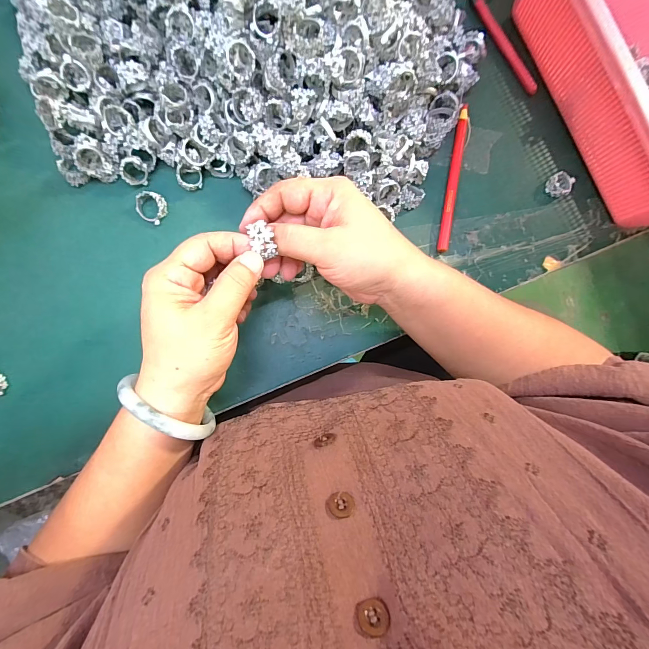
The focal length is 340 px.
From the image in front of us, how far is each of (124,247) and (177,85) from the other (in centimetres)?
13.6

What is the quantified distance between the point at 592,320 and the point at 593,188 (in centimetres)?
102.0

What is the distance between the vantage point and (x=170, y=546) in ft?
0.524

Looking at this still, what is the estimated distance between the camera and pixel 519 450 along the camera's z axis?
0.173m

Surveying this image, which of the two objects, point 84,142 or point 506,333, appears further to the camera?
point 84,142

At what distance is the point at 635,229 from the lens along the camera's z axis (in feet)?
1.158

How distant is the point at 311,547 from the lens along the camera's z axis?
149mm

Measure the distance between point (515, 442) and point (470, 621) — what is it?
86 millimetres

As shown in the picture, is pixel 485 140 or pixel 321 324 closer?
pixel 321 324

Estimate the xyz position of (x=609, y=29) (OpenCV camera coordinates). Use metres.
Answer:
(0.204, -0.210, 0.265)

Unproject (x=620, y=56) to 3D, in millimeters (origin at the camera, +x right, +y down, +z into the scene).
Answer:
(214, -193, 266)

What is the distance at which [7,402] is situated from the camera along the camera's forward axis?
276 millimetres

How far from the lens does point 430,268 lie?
0.747 ft

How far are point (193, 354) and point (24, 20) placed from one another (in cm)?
32.5

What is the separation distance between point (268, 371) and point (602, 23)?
0.363 meters

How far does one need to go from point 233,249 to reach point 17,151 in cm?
24.8

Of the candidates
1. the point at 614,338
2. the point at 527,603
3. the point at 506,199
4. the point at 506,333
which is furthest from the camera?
the point at 614,338

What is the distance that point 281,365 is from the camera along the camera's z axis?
1.007 feet

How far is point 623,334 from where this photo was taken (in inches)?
44.66

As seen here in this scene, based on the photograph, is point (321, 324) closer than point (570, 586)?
No

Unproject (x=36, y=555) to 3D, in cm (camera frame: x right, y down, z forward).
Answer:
(-18.7, 15.0, 20.6)

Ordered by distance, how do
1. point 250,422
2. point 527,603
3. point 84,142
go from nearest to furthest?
point 527,603 → point 250,422 → point 84,142

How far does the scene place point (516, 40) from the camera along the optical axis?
35.0 centimetres
